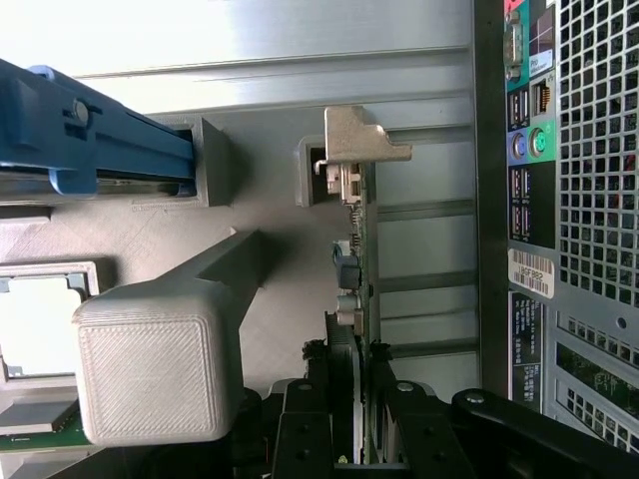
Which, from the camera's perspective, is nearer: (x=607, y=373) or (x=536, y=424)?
(x=536, y=424)

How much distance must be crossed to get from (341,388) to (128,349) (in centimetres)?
8.2

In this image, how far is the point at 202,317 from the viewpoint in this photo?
0.070 meters

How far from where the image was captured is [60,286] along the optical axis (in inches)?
7.60

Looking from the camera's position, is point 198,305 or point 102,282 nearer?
point 198,305

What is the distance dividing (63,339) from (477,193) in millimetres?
222

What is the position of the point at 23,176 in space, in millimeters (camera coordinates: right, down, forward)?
(-53, -12, 70)

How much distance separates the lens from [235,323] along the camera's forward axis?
0.268 ft

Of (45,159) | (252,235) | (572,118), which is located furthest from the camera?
(252,235)

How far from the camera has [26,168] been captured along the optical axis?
68 mm

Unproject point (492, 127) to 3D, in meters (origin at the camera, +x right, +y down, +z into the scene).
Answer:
(0.086, -0.058, 0.193)

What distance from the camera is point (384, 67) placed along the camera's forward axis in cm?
20.3

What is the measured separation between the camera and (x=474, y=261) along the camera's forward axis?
0.215 metres

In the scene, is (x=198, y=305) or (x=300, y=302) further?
(x=300, y=302)

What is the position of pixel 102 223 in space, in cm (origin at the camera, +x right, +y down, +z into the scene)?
(-11.3, -1.1, 20.4)

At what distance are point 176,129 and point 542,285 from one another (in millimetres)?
170

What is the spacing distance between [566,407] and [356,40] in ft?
0.703

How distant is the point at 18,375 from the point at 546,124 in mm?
279

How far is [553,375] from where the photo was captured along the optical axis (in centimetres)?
20.3

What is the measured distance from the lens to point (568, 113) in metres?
0.150

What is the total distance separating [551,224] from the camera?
0.541 feet

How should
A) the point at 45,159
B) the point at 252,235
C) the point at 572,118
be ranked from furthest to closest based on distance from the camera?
the point at 252,235
the point at 572,118
the point at 45,159

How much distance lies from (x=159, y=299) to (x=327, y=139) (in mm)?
48
